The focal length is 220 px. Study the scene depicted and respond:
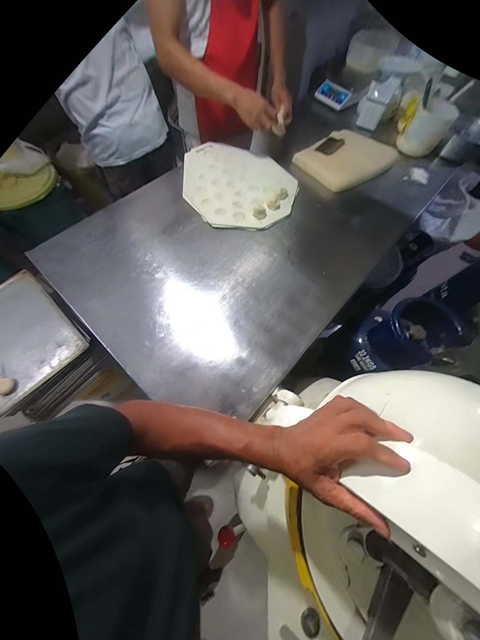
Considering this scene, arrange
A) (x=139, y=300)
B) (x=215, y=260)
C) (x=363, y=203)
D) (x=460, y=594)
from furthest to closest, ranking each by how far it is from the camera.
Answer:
(x=363, y=203), (x=215, y=260), (x=139, y=300), (x=460, y=594)

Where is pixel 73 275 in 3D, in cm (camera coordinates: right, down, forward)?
(-52.8, -14.3, 68.6)

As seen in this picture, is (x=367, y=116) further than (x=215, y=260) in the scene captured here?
Yes

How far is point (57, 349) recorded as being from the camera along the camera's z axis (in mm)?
707

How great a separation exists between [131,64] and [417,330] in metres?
1.36

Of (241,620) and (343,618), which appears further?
(241,620)

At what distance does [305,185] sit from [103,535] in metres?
1.05

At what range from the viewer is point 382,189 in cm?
85.9

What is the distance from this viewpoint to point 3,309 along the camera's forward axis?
785mm

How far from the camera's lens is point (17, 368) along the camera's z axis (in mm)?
670

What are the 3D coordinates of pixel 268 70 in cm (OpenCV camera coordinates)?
(11.2, -98.2, 85.0)

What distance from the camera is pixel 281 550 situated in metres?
0.45

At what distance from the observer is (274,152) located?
1.09 metres

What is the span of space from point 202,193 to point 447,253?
203.2cm

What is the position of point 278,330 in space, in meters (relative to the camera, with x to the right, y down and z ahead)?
(0.110, 0.031, 0.620)

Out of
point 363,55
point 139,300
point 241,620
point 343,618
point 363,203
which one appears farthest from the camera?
point 363,55

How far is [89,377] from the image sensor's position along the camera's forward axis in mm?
789

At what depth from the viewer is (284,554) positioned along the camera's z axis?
45.0 cm

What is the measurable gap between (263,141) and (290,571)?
4.750 ft

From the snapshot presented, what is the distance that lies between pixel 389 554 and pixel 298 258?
2.236 feet

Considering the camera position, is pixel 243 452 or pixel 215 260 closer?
pixel 243 452

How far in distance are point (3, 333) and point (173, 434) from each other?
84.6 centimetres

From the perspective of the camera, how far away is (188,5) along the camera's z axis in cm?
63.8
